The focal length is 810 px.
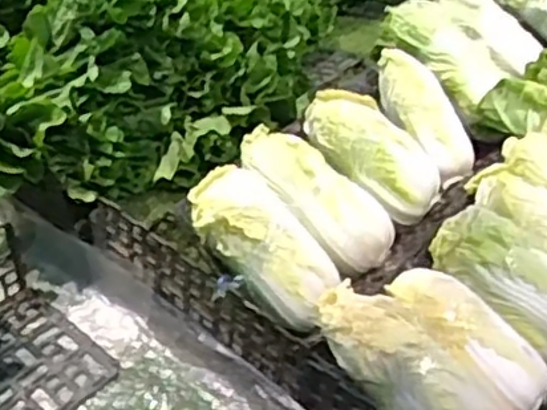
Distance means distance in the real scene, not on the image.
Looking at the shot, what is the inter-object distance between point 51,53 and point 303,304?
489mm

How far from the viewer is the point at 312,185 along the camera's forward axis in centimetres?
91.3

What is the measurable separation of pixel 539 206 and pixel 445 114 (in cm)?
22.3

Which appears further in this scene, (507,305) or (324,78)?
(324,78)

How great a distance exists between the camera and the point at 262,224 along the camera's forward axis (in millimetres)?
838

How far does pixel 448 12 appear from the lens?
118.7 cm

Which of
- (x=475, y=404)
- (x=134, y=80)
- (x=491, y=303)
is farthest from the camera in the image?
(x=134, y=80)

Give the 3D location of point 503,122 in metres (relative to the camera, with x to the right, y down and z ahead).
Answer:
(0.306, -0.110, 1.080)

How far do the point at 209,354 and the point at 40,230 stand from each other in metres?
0.283

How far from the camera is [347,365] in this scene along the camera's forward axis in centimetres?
74.9

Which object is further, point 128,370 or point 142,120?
point 142,120

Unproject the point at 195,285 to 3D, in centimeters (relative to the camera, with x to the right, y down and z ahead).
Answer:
(-8.4, 8.7, 87.5)

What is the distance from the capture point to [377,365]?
725 millimetres

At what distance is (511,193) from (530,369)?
0.206 meters

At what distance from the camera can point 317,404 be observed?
0.816 meters

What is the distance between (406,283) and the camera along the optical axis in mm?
812

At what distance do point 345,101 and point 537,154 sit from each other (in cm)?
23.5

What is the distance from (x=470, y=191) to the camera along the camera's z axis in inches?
38.10

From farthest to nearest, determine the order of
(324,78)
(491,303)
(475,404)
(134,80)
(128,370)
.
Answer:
(324,78) > (134,80) > (128,370) > (491,303) > (475,404)

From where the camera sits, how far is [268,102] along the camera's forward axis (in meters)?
1.036

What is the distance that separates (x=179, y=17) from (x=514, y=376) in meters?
0.605

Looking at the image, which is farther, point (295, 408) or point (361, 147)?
point (361, 147)

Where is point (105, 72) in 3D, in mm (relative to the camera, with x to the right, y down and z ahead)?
(-215, -170, 1019)
